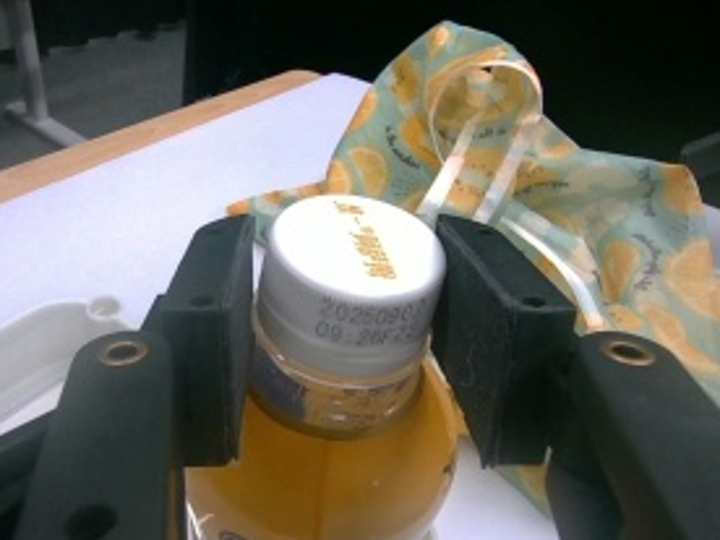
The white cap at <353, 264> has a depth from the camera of 9 centimeters.
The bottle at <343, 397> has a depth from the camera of 9 centimeters.
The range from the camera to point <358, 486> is 10 centimeters.
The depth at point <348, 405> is 9 centimeters.
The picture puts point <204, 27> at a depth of 147 centimeters.
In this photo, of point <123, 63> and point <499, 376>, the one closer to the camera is point <499, 376>.
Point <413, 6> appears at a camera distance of 134 centimeters.
